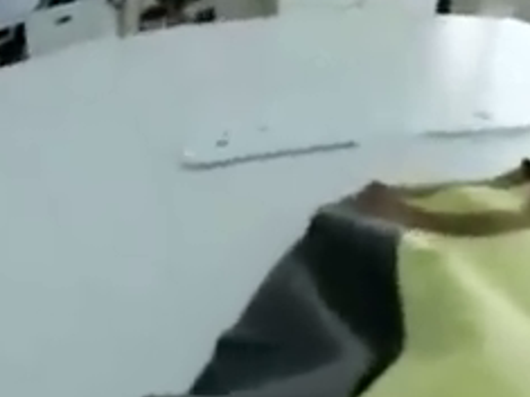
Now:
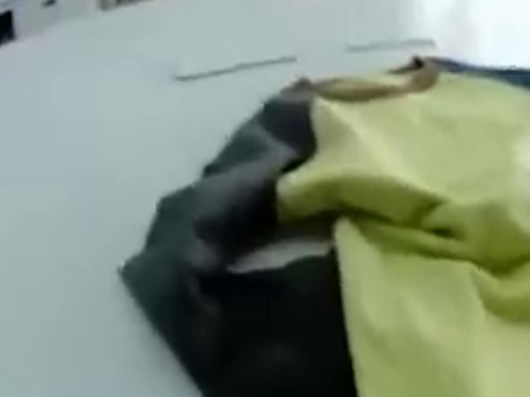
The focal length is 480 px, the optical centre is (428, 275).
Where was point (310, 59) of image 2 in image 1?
[367, 145]
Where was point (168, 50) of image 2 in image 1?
[179, 110]
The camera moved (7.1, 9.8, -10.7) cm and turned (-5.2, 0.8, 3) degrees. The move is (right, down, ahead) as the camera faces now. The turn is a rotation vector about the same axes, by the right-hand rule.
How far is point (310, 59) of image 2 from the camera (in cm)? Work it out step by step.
Same point in image 1: (367, 145)
Lens distortion: too large to triangulate
Depth by eye ≈ 44.3 cm
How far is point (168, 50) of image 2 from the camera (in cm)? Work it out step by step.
Same point in image 1: (179, 110)
Lens distortion: too large to triangulate
Depth by eye ≈ 47.3 cm
